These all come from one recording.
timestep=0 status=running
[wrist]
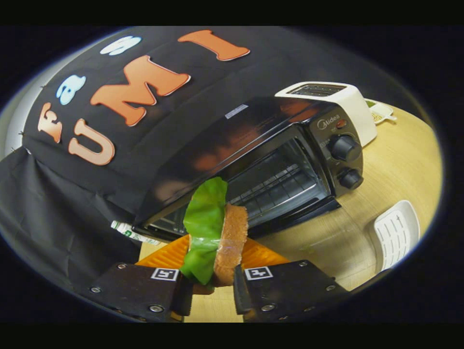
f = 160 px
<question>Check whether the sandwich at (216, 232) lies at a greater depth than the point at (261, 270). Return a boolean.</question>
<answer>True</answer>
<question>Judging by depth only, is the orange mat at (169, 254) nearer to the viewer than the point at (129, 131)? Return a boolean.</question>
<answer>True</answer>
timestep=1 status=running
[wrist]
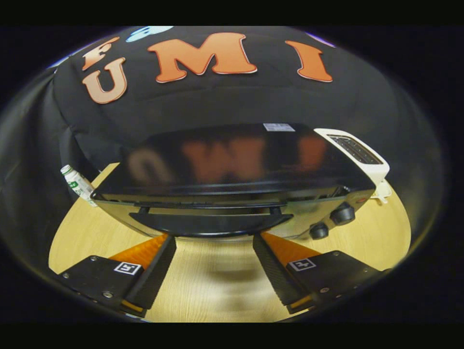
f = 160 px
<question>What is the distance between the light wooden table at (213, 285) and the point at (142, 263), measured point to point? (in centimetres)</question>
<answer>Roughly 22.6 centimeters</answer>
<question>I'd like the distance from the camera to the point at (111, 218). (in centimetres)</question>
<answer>Roughly 39.1 centimeters</answer>
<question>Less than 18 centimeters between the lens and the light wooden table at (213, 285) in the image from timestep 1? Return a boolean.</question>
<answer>False</answer>
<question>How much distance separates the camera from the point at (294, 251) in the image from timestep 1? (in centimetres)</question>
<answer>Roughly 10.0 centimeters</answer>
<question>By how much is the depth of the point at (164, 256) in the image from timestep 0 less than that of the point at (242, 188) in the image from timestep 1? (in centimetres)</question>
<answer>6.0 centimeters</answer>
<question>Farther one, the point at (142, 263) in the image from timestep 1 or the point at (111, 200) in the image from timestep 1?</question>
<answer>The point at (111, 200) in the image from timestep 1</answer>
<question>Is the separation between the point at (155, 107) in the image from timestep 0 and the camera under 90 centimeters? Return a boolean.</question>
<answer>True</answer>
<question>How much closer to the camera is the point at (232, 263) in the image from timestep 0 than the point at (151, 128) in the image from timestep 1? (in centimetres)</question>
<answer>50.5 centimeters</answer>
